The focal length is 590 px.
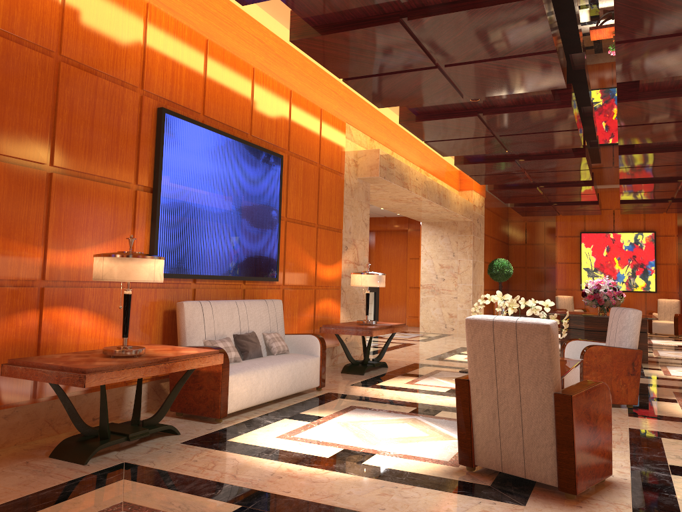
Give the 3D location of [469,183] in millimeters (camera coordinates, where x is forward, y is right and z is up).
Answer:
(14459, 3141, 1192)

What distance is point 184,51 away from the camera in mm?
5390

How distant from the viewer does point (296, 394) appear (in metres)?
5.97

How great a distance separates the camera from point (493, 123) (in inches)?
306

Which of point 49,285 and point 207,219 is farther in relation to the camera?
point 207,219

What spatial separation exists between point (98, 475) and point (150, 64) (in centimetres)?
325

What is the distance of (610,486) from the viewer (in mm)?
3432

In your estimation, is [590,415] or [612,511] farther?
[590,415]

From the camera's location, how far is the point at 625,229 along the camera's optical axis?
17155mm

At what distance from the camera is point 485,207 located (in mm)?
17304

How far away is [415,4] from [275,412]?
3.60 metres

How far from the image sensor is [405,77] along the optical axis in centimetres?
613

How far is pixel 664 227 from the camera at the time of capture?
16745 millimetres

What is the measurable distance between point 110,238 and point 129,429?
1462 millimetres

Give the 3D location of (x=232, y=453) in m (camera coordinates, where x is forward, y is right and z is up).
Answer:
(3.86, -0.71, -1.44)

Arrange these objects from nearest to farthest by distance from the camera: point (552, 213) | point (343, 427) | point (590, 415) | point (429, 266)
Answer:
point (590, 415)
point (343, 427)
point (429, 266)
point (552, 213)

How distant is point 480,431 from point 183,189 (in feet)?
10.6

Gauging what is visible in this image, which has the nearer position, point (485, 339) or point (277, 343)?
point (485, 339)

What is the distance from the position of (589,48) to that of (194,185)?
17.2 ft

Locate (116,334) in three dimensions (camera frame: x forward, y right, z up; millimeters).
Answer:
(4629, -1758, -799)

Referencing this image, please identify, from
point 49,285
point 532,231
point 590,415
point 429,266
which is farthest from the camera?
point 532,231

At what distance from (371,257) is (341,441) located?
13048 mm

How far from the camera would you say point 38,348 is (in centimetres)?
403
